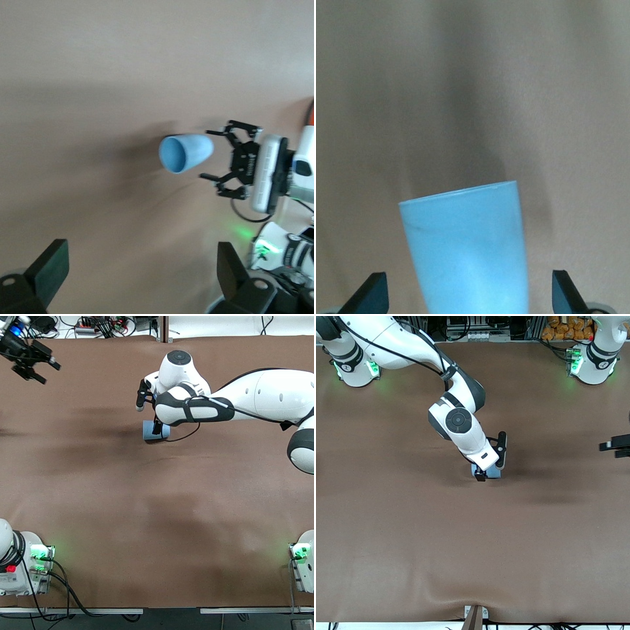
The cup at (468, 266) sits 8 mm from the gripper's fingertips.
